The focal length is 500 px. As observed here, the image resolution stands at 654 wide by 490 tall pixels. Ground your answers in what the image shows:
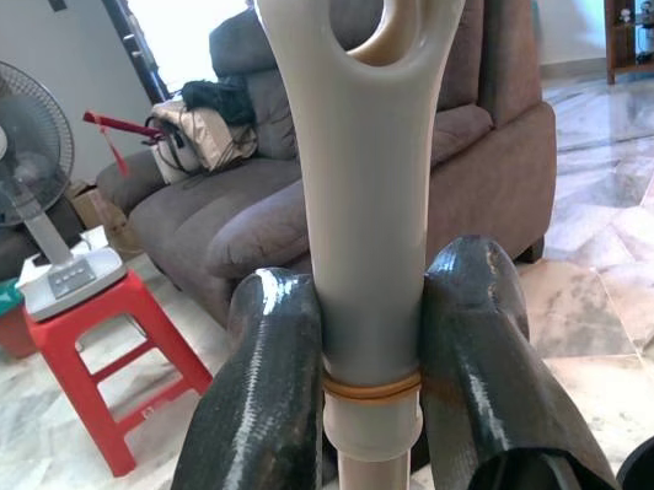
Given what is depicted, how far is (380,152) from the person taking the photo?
0.240 ft

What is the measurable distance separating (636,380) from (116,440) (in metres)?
1.17

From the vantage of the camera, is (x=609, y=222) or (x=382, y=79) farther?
(x=609, y=222)

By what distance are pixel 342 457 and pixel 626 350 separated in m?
1.10

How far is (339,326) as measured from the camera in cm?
8.9

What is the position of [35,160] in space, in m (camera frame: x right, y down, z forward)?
(-0.626, -0.181, 1.079)

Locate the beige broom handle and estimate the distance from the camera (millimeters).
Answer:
(362, 190), 76 millimeters

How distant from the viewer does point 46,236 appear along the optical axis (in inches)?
48.52

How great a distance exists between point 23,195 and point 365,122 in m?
1.22

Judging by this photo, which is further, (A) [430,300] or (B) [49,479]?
(B) [49,479]

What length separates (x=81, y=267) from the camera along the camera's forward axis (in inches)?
48.47

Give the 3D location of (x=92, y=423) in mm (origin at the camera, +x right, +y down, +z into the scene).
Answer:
(-562, 428, 1184)

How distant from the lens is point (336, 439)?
10.9cm

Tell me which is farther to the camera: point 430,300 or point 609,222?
point 609,222

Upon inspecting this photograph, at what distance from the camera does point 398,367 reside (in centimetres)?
9.3

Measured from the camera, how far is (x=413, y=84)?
0.07 m

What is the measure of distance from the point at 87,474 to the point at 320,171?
1.50m

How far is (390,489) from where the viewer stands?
0.386ft
